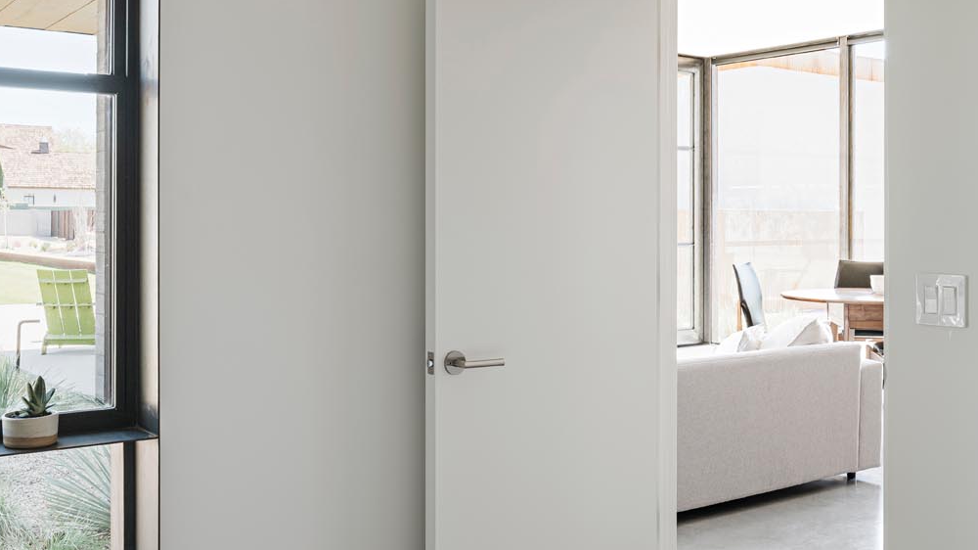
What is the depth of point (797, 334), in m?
5.105
